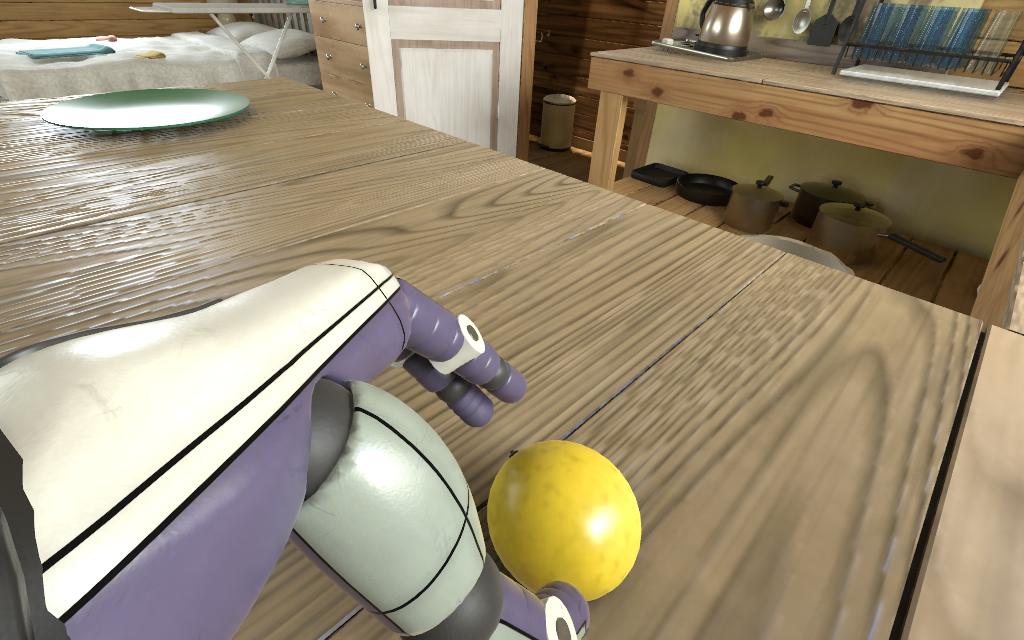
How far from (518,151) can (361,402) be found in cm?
294.8

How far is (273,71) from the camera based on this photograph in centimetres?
339.7

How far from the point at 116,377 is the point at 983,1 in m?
2.106

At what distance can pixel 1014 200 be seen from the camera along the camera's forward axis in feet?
2.860

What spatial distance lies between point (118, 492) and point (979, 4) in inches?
82.89

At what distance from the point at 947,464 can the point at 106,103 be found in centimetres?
108.3

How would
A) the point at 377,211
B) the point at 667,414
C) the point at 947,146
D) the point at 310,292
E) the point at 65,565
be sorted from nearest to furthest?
the point at 65,565 → the point at 310,292 → the point at 667,414 → the point at 377,211 → the point at 947,146

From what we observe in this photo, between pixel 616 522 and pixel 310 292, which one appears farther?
pixel 616 522

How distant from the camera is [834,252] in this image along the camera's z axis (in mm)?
1469

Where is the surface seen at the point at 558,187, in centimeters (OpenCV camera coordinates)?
(5.5, -15.6, 56.5)

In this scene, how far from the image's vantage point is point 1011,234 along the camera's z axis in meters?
0.658

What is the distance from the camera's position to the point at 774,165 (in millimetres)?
1891

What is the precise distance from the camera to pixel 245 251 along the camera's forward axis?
406mm

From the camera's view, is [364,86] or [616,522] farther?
[364,86]

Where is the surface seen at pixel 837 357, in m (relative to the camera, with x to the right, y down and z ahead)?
(0.220, 0.025, 0.324)

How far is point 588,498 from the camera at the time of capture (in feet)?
0.544

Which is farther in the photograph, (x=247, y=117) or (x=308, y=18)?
(x=308, y=18)

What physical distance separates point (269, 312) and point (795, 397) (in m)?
0.302

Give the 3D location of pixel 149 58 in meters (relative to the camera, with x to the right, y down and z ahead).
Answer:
(-2.307, -1.665, 3.048)

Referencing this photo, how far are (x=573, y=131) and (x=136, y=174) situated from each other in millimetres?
3664

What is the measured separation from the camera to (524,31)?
98.01 inches

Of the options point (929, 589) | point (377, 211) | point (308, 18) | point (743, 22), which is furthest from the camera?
point (308, 18)

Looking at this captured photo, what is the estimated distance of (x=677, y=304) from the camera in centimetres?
36.9
